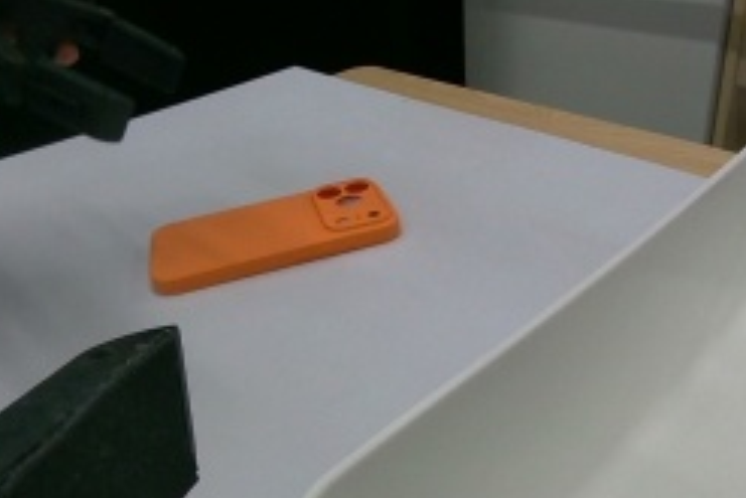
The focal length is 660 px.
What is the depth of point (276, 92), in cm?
67.7
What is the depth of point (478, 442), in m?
0.17
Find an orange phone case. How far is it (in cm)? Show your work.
Position in the image: (267, 236)
Edges: (149, 265), (390, 205)
Size in pixels = sqrt((390 - 149)^2 + (265 - 205)^2) = 248 px
Real size ≈ 14.7 cm
Depth = focal length * real size / size in pixels = 660 * 14.7 / 248 = 39.1 cm
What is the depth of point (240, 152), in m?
0.55
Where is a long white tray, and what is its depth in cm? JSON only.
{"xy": [566, 318], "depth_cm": 18.6}
